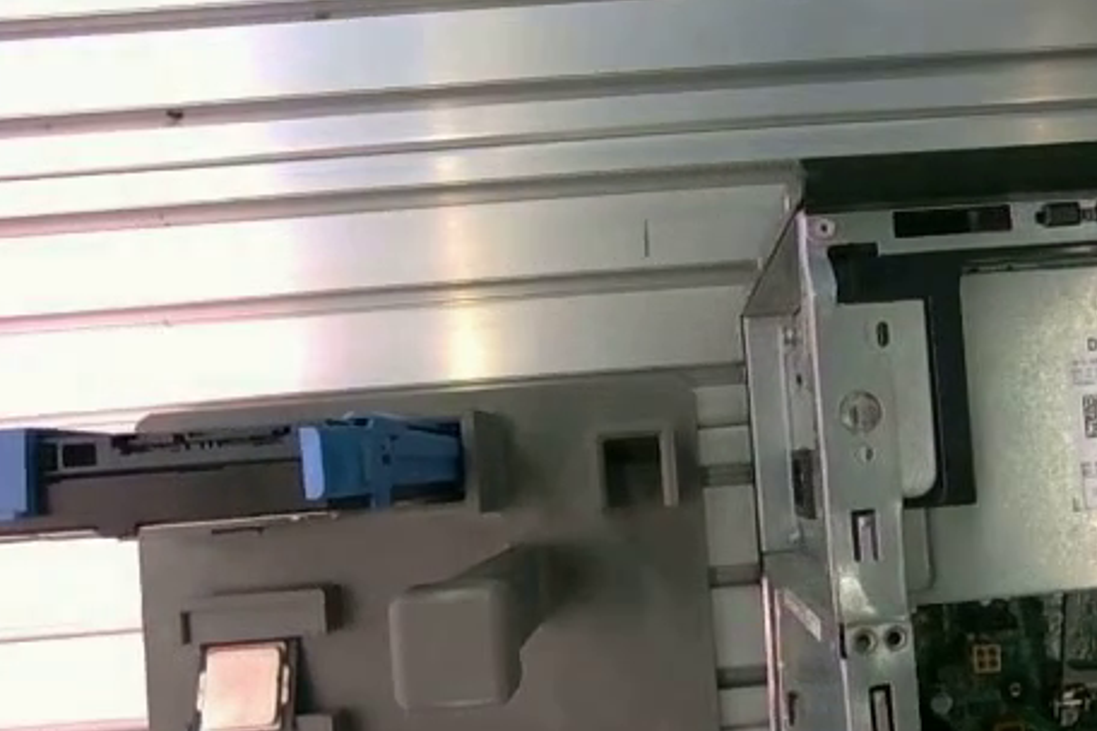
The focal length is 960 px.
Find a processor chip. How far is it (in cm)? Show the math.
Position in the image: (246, 676)
Edge pixels: (198, 688), (289, 688)
Size in pixels = 289 - 198 = 91 px
Actual size ~ 3.4 cm
Distance = focal length * actual size / size in pixels = 960 * 3.4 / 91 = 35.9 cm
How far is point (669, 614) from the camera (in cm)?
37.0
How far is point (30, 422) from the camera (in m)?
0.375
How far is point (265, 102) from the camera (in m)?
0.382
